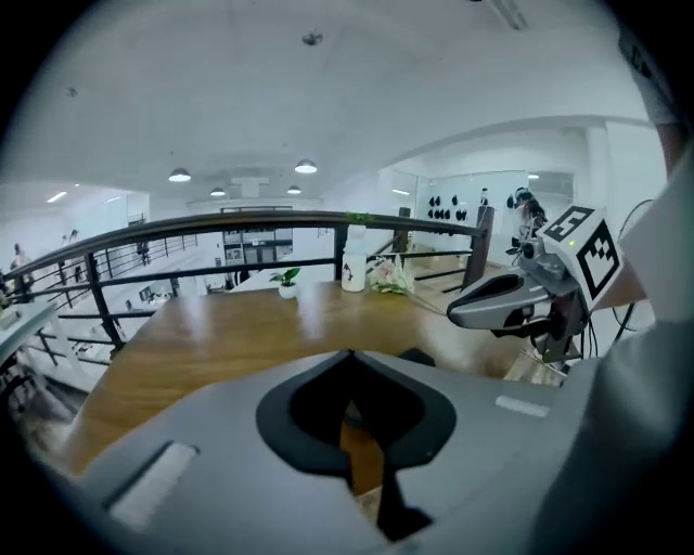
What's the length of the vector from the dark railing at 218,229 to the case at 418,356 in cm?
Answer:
~73.2 cm.
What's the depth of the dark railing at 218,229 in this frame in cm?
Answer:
~51.5 cm.
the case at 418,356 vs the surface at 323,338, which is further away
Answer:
The surface at 323,338.
